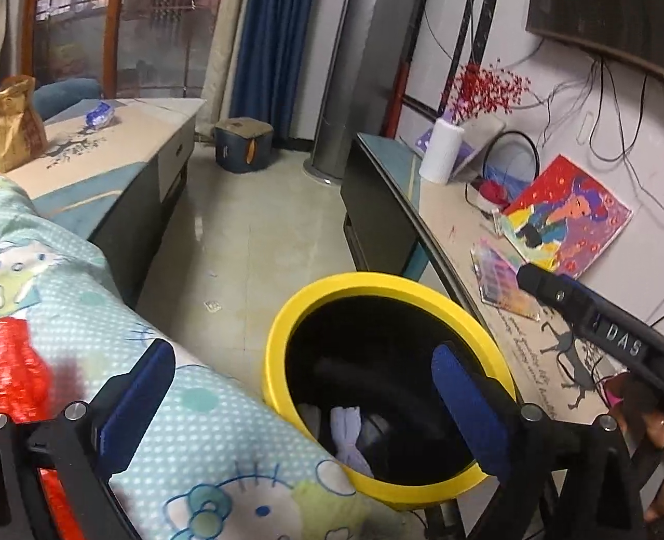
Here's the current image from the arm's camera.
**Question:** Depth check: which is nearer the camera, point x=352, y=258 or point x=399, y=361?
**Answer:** point x=399, y=361

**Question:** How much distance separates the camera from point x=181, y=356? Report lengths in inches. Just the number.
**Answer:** 8

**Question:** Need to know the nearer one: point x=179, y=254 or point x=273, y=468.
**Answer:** point x=273, y=468

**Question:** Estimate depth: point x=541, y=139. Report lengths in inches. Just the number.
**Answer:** 29

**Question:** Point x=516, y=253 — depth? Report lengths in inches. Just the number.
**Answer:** 28

